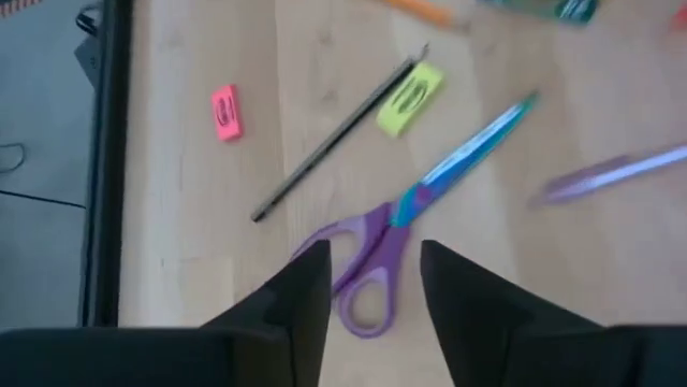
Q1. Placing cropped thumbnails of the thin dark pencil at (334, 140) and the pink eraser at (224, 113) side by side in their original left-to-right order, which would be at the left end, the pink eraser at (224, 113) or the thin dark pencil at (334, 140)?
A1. the pink eraser

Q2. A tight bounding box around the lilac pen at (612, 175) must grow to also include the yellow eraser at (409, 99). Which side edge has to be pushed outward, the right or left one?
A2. left

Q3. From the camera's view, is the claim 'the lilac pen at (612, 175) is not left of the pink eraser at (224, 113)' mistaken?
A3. no

